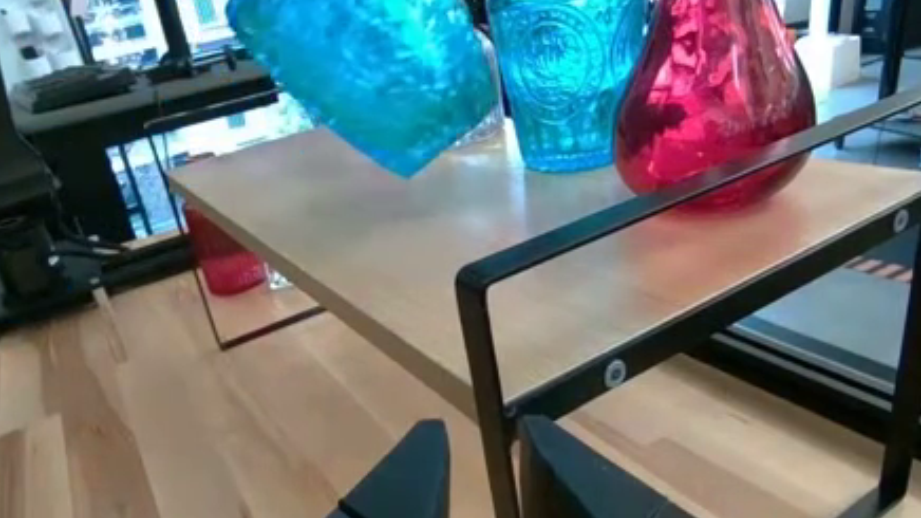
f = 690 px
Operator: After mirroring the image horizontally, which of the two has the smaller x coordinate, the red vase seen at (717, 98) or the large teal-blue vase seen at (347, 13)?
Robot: The red vase.
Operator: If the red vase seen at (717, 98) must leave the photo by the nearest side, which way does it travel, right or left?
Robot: Right.
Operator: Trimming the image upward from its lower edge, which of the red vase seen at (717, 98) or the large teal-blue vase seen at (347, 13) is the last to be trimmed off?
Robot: The large teal-blue vase.
